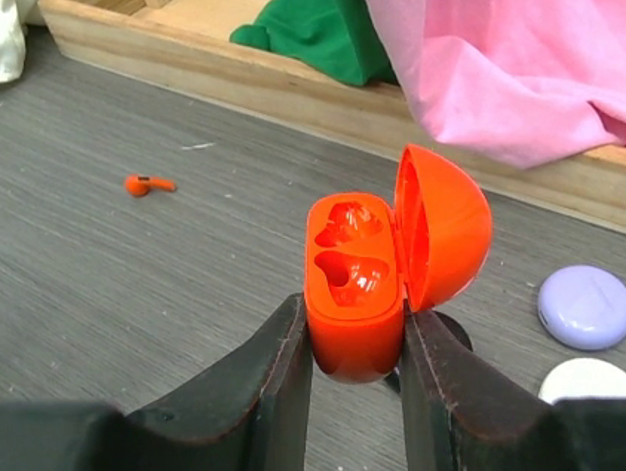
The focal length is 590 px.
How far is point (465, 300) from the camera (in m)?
0.33
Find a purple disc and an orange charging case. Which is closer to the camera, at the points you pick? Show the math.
Purple disc: pixel (585, 303), depth: about 30.2 cm
Orange charging case: pixel (377, 256), depth: about 12.6 cm
Depths: 12.6 < 30.2
Closer to the camera: orange charging case
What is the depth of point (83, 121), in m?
0.45
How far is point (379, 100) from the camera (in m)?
0.38
